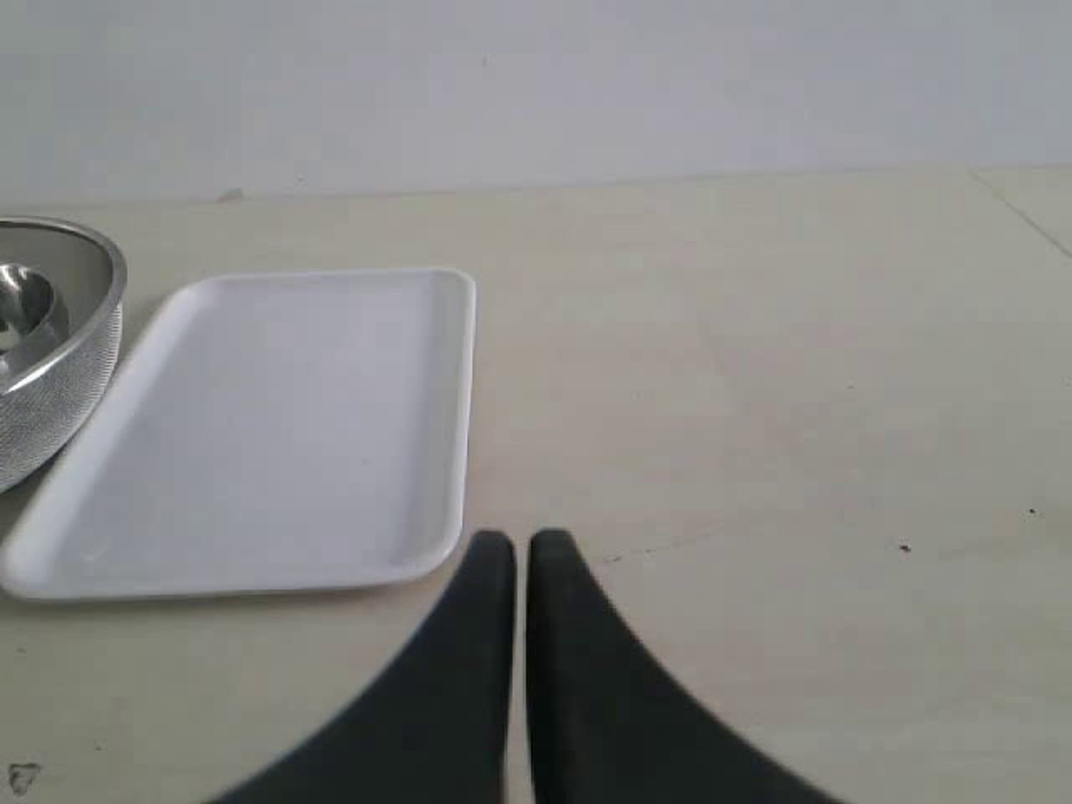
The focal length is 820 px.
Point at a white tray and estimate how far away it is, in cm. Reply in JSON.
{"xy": [287, 421], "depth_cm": 43.9}
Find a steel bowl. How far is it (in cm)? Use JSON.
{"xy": [51, 335], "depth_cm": 38.4}
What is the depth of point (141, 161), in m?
0.660
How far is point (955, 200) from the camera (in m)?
0.623
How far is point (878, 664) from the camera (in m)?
0.306
